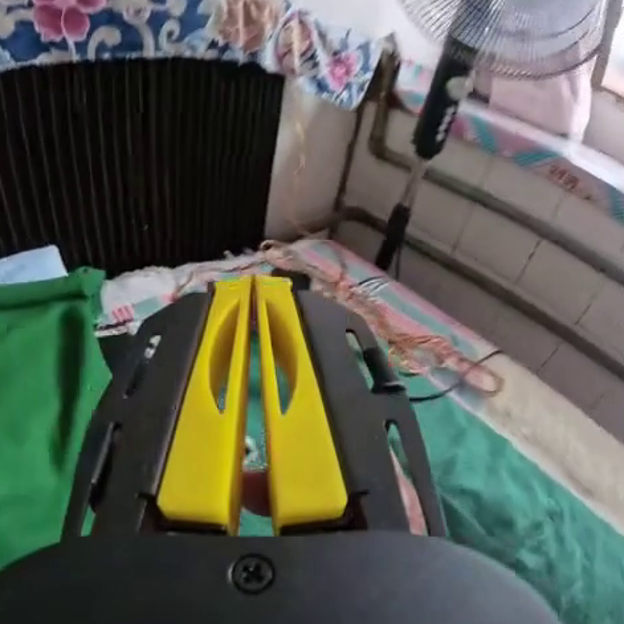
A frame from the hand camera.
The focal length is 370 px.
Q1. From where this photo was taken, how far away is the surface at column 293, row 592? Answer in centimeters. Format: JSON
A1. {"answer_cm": 4.4}

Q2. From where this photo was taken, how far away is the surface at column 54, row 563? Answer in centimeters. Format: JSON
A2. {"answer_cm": 4.1}

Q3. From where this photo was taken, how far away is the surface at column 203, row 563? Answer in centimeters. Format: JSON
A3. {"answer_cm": 4.6}

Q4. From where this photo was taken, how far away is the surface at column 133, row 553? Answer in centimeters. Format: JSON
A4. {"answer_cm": 4.6}

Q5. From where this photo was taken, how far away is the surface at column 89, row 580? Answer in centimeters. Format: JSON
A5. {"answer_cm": 4.0}

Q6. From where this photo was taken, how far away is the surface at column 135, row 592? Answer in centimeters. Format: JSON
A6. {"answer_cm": 4.1}

